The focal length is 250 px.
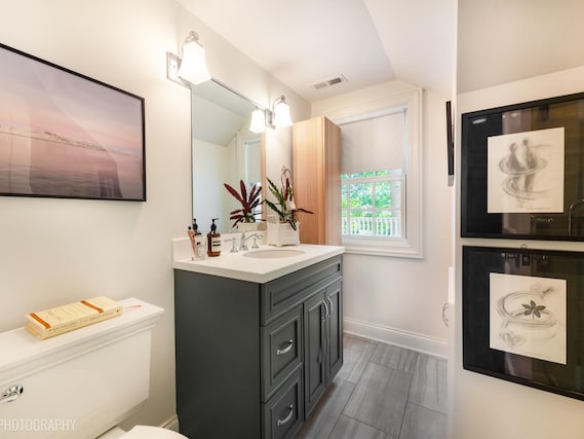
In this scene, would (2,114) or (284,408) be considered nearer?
(2,114)

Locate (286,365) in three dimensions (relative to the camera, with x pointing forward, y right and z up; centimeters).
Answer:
(121, -3, -71)

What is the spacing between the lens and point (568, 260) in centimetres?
87

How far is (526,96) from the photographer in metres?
0.92

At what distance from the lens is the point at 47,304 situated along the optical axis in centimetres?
89

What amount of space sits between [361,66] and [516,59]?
1.33 metres

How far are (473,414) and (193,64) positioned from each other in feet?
6.64

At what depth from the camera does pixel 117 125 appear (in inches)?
41.9

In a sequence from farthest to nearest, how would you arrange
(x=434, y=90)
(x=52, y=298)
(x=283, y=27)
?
1. (x=434, y=90)
2. (x=283, y=27)
3. (x=52, y=298)

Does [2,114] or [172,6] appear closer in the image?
[2,114]

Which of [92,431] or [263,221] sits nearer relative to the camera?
[92,431]

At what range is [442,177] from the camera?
85.4 inches

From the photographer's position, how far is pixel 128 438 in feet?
2.65

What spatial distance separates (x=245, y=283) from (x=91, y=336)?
1.80ft

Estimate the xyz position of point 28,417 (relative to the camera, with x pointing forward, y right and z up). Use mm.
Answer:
(669, -754, -565)

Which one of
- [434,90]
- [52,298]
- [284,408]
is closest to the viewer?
[52,298]

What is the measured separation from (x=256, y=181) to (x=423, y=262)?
162 centimetres

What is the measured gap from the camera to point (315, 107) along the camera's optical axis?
2.73 metres

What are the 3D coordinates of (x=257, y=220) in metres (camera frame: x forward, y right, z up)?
(1.91, -0.28, -0.01)

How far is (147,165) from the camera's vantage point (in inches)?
47.2

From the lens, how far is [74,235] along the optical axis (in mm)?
951

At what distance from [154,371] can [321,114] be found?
8.52 feet

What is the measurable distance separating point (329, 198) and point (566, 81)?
1.54m
